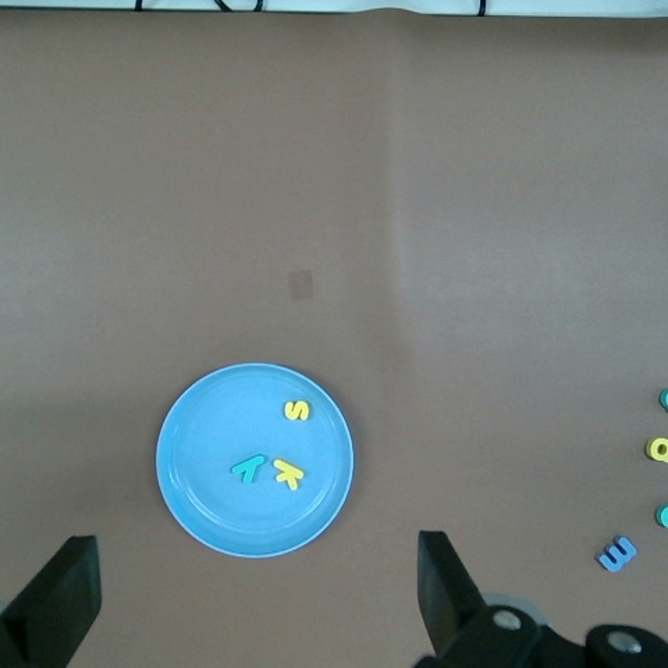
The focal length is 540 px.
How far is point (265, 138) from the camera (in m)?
0.561
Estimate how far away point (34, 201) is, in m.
0.560
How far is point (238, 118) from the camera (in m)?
0.560
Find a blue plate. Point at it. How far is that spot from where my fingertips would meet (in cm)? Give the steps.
Where the fingertips would meet: pixel (261, 543), depth ≈ 16.4 cm
Blue plate: pixel (255, 444), depth ≈ 56.1 cm
Forward = object depth - fingertip depth = 56.1 - 16.4 = 39.7 cm
Right of the fingertips ≈ -3.1 cm
Down from the fingertips ≈ 4.6 cm
Straight-line distance = √(forward² + right² + down²) = √(39.7² + (-3.1)² + 4.6²) = 40.1 cm
